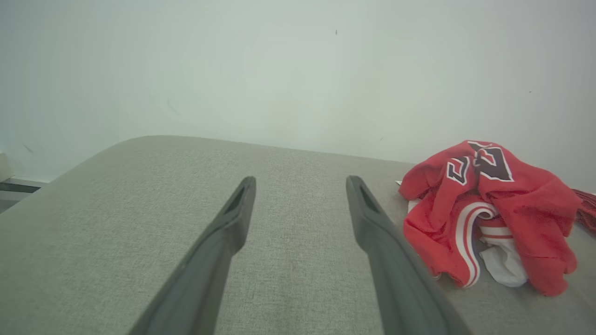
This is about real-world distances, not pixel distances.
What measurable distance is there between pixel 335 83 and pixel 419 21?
23.5 centimetres

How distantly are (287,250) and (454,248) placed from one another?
0.582 feet

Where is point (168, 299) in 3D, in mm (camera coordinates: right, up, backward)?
(-33, -30, -55)

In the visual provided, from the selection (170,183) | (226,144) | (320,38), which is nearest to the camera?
(170,183)

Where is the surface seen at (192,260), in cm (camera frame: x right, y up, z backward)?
(-3.1, -2.4, -6.6)

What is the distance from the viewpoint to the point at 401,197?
35.1 centimetres

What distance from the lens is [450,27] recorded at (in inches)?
20.49

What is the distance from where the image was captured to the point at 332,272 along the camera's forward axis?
0.224m

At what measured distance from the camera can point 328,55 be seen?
0.546 meters

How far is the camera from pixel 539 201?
0.679 feet

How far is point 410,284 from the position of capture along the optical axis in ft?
0.201

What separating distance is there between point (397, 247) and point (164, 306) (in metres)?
0.067

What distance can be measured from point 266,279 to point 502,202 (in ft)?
0.799

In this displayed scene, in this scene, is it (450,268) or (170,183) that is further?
(170,183)

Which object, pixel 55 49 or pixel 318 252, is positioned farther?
pixel 55 49

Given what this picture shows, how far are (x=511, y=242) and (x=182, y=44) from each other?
70.2 cm

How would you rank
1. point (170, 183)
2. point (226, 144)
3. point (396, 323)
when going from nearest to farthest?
1. point (396, 323)
2. point (170, 183)
3. point (226, 144)

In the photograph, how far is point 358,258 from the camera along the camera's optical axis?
0.786 feet

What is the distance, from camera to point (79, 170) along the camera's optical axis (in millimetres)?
318

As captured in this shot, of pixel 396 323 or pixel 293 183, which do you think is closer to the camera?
pixel 396 323

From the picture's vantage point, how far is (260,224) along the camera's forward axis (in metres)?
0.265

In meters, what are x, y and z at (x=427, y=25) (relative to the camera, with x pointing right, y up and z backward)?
(0.303, 0.362, -0.519)

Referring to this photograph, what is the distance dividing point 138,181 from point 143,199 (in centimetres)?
4.8
